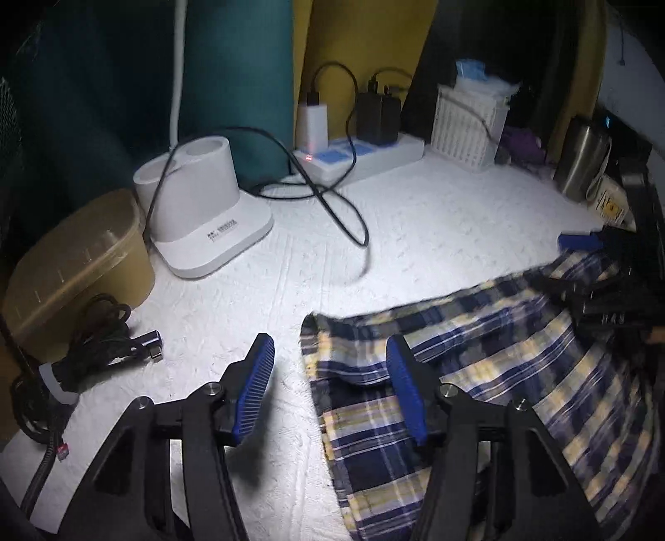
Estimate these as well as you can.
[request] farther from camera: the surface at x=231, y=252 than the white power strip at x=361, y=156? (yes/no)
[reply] No.
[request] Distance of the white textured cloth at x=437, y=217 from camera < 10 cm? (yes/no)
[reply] No.
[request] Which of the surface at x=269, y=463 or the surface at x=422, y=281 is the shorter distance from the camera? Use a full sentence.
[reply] From the camera's viewpoint, the closer of the surface at x=269, y=463 and the surface at x=422, y=281 is the surface at x=269, y=463.
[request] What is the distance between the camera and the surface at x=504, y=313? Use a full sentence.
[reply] The range from the camera to the surface at x=504, y=313 is 14.2 cm.
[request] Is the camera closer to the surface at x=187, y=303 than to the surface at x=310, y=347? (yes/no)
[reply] No.
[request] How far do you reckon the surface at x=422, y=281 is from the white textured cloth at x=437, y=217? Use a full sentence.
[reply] The white textured cloth at x=437, y=217 lies at a distance from the surface at x=422, y=281 of about 9.5 cm.
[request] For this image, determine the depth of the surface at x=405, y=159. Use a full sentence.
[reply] Along the camera's viewing axis, the surface at x=405, y=159 is 31.3 cm out.
